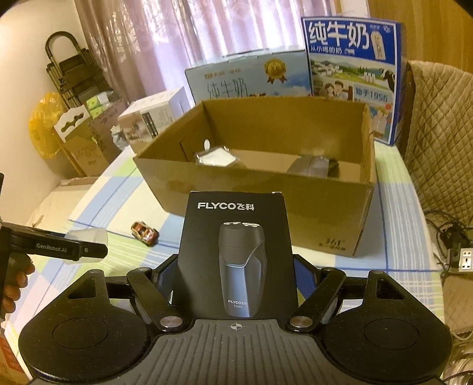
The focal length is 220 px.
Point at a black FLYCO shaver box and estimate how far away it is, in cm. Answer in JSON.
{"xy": [235, 265], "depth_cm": 11.2}
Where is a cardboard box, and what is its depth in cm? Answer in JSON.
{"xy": [268, 133], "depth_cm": 42.2}
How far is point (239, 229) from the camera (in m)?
0.127
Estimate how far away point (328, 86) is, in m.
0.423
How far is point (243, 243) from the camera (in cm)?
12.0
